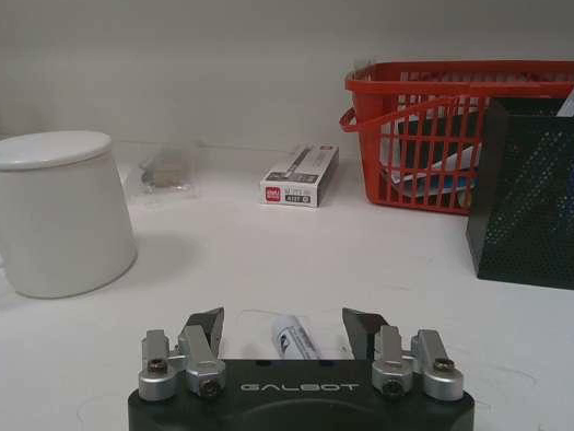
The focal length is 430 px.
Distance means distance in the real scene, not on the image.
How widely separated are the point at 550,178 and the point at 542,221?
1.09 inches

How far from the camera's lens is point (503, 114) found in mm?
266

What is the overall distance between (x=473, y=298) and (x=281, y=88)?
0.382m

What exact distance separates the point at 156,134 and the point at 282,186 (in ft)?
1.062

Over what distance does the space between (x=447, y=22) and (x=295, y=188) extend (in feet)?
0.843

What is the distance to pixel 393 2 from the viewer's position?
1.589ft

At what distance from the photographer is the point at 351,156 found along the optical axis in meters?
0.557

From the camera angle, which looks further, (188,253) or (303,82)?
(303,82)

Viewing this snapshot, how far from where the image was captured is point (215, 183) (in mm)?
486

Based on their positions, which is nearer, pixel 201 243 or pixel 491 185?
pixel 491 185

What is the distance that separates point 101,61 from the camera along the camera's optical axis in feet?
2.075

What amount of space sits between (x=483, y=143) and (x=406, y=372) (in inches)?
9.49

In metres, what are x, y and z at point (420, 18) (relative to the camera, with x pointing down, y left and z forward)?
(-0.218, -0.147, 0.482)

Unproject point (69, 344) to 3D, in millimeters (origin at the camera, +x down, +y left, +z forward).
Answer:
(74, 126, 238)

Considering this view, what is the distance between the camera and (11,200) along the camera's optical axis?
252 millimetres

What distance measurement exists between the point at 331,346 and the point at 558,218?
6.28 inches

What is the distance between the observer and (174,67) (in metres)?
0.598

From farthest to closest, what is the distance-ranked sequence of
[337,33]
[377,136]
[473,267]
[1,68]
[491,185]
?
[1,68] > [337,33] > [377,136] > [473,267] > [491,185]

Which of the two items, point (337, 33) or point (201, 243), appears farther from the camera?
point (337, 33)

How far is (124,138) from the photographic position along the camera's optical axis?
67.4 cm

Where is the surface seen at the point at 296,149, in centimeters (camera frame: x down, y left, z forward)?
(-7.9, -1.1, 51.7)

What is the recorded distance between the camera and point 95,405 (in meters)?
0.198

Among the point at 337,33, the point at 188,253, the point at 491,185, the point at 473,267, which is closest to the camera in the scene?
the point at 491,185
